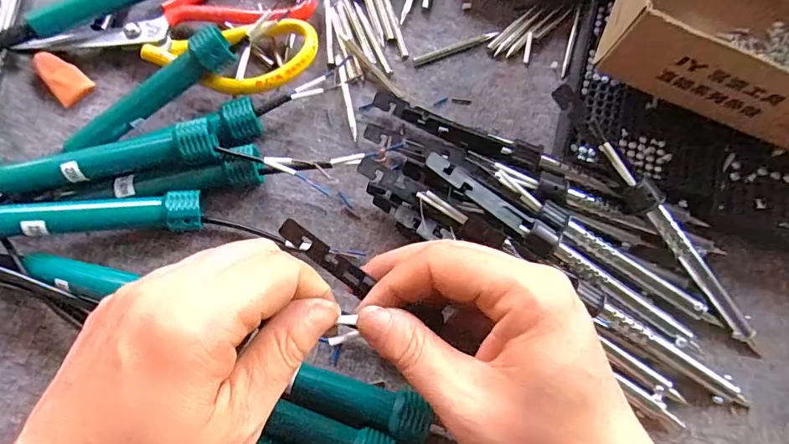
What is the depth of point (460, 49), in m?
0.326
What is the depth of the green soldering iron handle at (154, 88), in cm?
28.9
